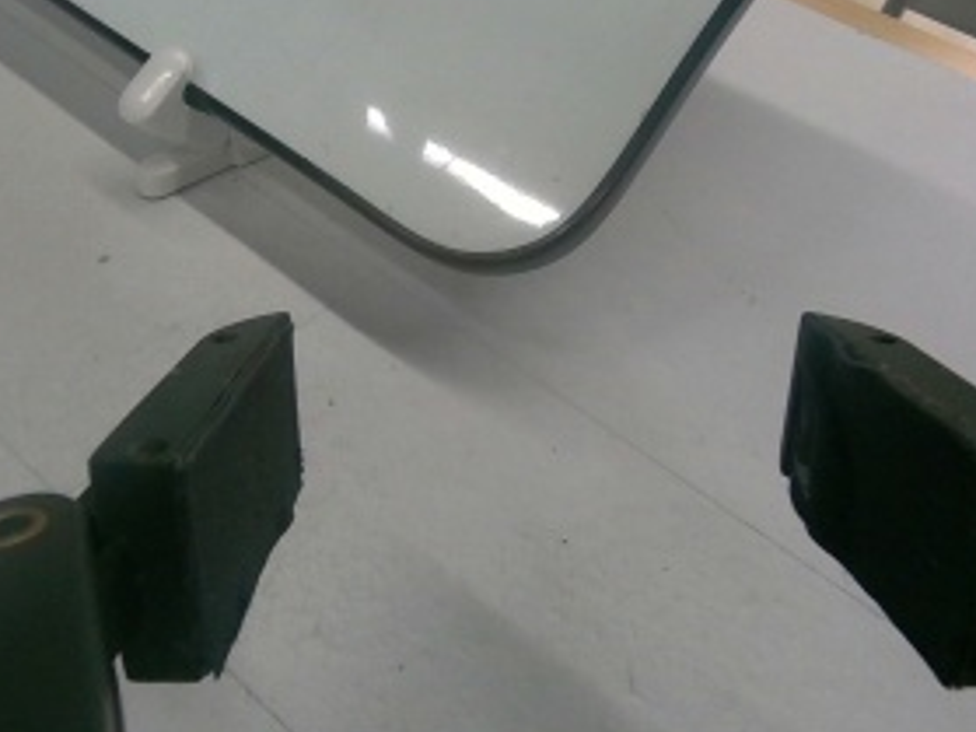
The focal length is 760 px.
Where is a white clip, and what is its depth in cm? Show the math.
Pixel: (159, 113)
Edge pixels: (159, 50), (189, 184)
Apparent size = sqrt((189 - 159)^2 + (184 - 50)^2) = 137 px
Actual size ≈ 3.5 cm
Distance = focal length * actual size / apparent size = 760 * 3.5 / 137 = 19.4 cm
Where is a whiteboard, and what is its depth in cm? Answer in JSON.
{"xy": [453, 50], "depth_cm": 17.4}
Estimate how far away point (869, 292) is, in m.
0.231
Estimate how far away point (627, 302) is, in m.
0.210
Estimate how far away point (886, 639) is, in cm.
15.4
